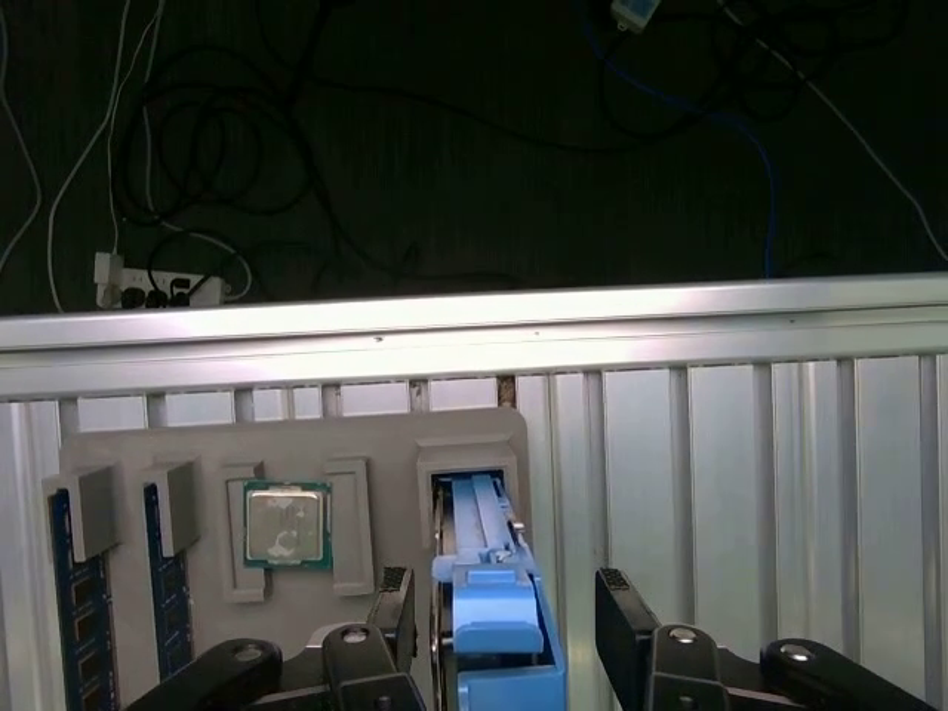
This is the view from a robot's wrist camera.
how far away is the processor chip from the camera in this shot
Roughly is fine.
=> 10 inches
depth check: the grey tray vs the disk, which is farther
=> the grey tray
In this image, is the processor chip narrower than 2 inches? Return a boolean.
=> true
